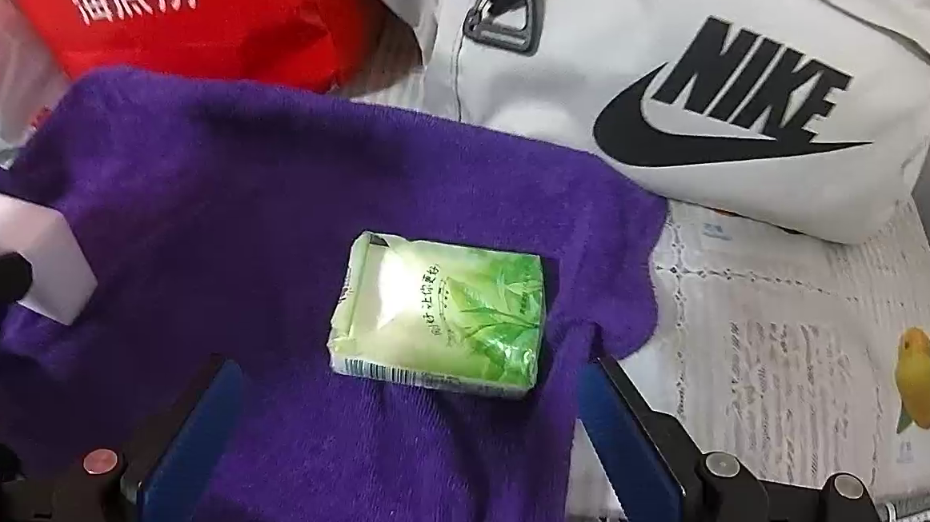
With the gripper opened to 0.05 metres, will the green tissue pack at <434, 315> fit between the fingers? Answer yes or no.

No.

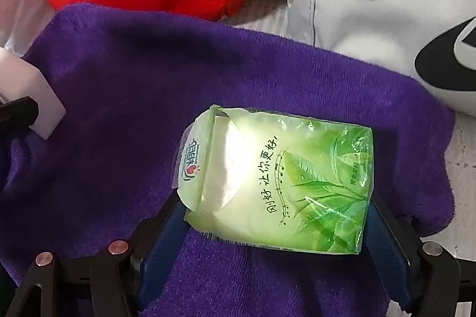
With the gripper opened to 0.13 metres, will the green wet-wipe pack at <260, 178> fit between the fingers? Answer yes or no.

Yes.

